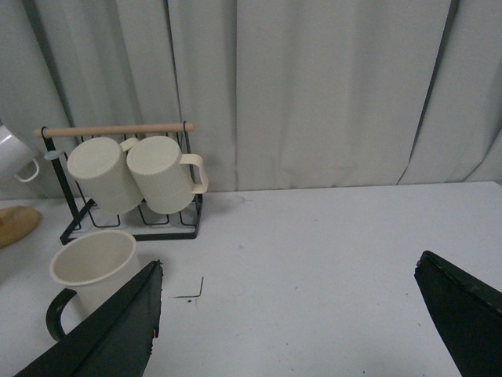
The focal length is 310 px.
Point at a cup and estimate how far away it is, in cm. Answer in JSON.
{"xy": [158, 164], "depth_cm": 42.0}
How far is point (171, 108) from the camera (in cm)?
52.0
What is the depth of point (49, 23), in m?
0.455
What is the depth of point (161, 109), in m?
0.520
